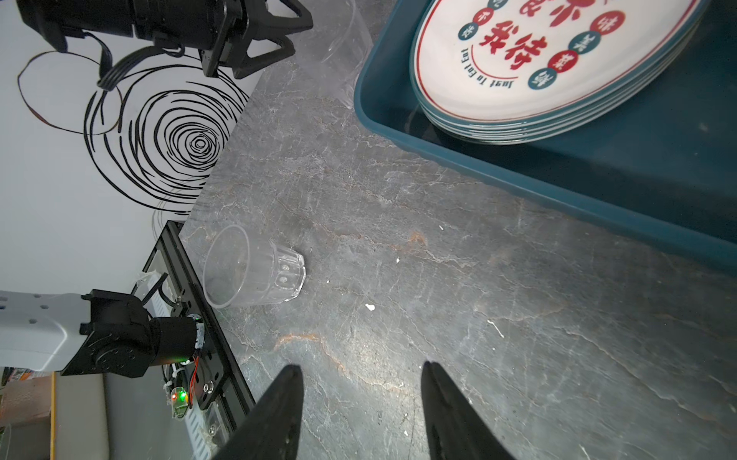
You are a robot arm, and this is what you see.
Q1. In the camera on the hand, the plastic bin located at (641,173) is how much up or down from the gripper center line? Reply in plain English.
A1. 1.6 in up.

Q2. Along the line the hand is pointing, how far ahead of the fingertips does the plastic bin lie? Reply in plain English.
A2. 4.3 in.

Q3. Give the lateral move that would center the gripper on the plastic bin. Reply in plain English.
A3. 7.7 in to the right, approximately.

